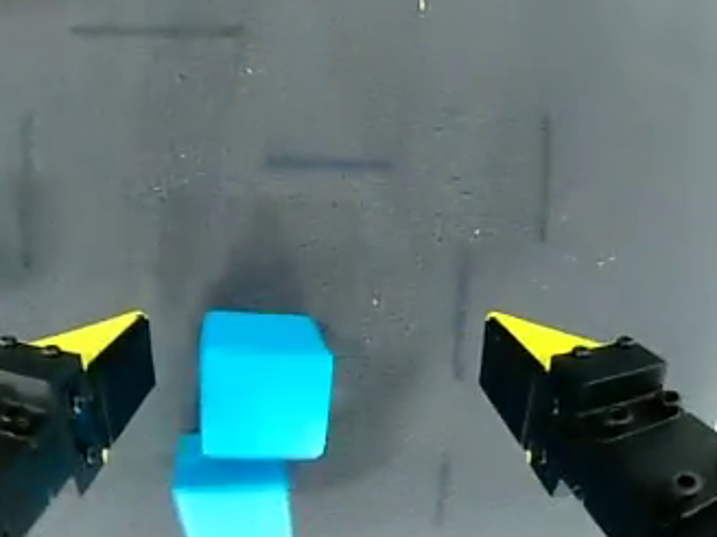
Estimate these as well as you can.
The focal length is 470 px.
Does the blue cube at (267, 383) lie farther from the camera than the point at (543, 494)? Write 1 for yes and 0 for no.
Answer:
0
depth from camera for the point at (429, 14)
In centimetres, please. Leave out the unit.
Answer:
12.6
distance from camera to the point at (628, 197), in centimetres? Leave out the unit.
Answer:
16.2
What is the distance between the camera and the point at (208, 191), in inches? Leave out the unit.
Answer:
4.7
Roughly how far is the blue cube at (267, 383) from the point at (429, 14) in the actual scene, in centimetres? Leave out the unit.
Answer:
11.5
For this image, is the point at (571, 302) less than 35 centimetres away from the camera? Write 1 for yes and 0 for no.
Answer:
1
